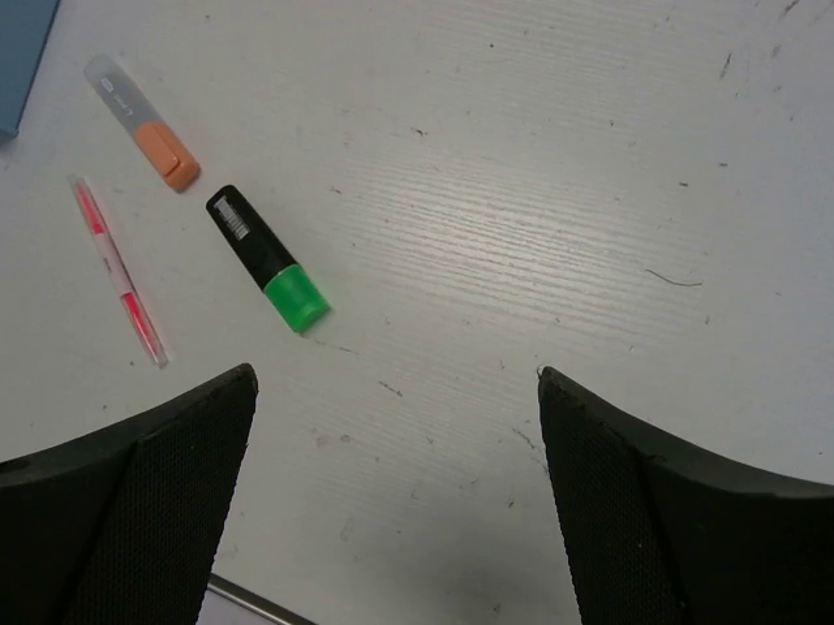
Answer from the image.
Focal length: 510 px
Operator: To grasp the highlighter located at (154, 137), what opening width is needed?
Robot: 2.3 centimetres.
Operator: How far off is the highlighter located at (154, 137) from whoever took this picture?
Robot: 32.7 centimetres.
